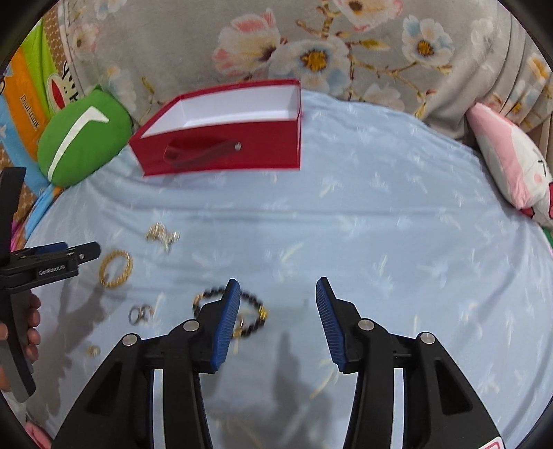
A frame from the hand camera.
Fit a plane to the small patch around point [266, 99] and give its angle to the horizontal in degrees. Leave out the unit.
84
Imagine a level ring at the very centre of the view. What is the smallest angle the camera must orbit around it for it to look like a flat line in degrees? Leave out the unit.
46
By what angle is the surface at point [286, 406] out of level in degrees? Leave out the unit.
0
